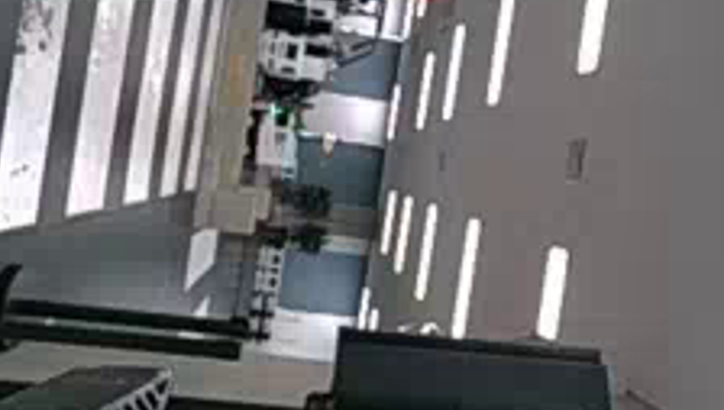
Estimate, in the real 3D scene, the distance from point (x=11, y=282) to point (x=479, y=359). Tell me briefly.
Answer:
distance from point (x=11, y=282) to point (x=479, y=359) is roughly 170.1 cm
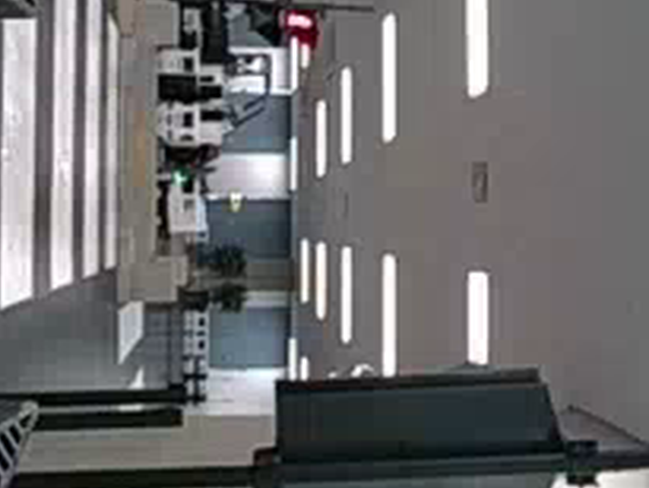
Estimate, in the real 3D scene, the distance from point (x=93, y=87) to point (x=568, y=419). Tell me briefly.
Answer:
distance from point (x=93, y=87) to point (x=568, y=419) is roughly 379.9 cm
